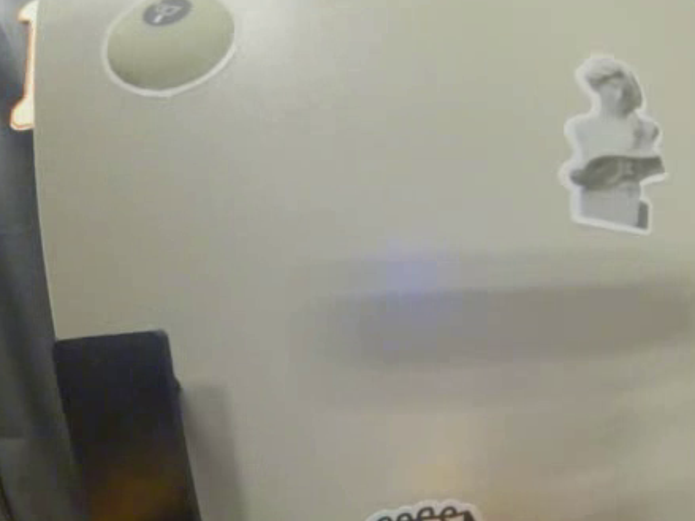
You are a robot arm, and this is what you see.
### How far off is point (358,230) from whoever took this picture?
14.4 cm.

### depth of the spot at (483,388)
13.9 cm.

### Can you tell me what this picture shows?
It shows a pale, slightly shiny surface with a few stickers, including a grey statue-like bust at the right and a rounded one at the top left, plus a dark rectangular object at the lower left.

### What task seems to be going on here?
No clear task is visible, as the camera just seems to be close to a pale, smooth surface with stickers on it.

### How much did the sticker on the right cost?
I can't tell what it cost from the photo.

